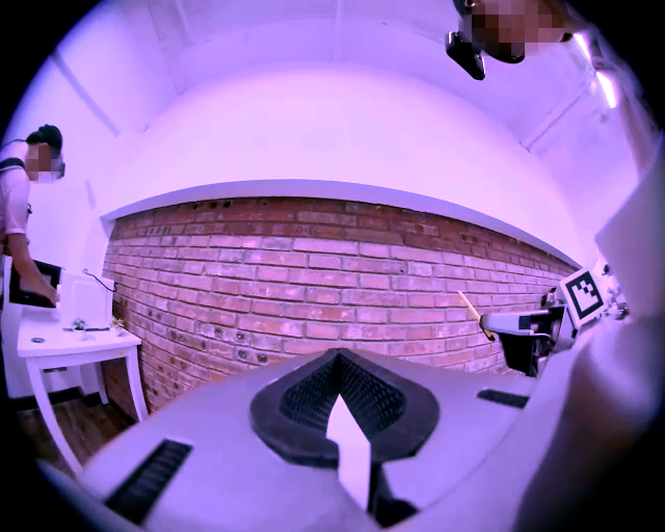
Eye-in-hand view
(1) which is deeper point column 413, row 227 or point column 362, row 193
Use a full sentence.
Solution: Measured from the camera, the farther of point column 413, row 227 and point column 362, row 193 is point column 413, row 227.
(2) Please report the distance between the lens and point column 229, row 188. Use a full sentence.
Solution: The camera sees point column 229, row 188 at a depth of 47.9 centimetres.
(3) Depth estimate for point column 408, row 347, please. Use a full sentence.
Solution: From the viewpoint of this photo, point column 408, row 347 is 48.9 centimetres away.
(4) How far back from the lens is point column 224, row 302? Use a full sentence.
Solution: The camera sees point column 224, row 302 at a depth of 49.4 centimetres.
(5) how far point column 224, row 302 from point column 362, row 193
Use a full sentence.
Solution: Point column 362, row 193 lies at a distance from point column 224, row 302 of about 62.2 centimetres.
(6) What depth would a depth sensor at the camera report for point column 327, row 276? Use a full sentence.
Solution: From the lens, point column 327, row 276 is about 53.2 centimetres away.
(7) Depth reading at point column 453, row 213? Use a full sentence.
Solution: Point column 453, row 213 appears at a camera distance of 53.1 centimetres.
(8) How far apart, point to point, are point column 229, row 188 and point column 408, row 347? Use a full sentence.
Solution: Measured in 3D, the distance from point column 229, row 188 to point column 408, row 347 is 86.5 centimetres.
